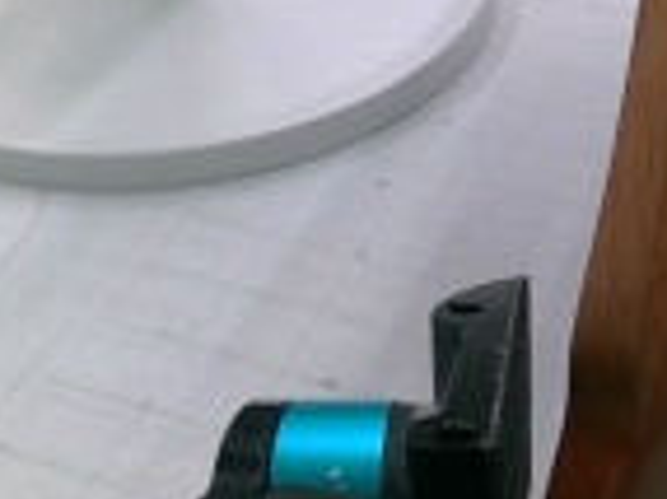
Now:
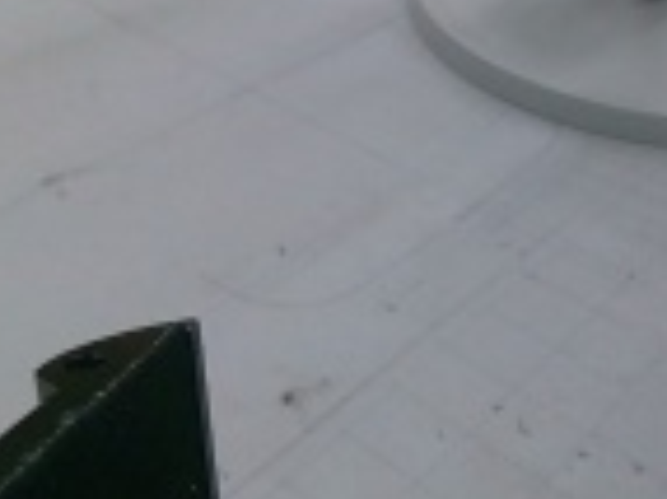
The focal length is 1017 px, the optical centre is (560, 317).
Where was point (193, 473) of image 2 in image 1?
on the gripper
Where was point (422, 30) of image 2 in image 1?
out of view
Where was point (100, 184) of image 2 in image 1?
out of view
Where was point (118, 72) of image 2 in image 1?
out of view
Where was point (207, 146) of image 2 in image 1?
out of view
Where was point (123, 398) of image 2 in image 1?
on the gripper
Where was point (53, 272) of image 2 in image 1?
out of view
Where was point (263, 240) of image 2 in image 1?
out of view
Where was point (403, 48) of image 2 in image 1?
out of view
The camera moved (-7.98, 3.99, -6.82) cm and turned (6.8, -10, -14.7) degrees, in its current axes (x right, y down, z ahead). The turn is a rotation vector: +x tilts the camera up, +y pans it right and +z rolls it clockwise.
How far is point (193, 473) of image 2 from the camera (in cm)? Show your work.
Match in image 1: it moves with the camera, so can't triangulate
Estimated depth ~ 8.9 cm
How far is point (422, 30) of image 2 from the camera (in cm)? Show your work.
Match in image 1: out of view, so can't triangulate
Estimated depth ~ 39.1 cm
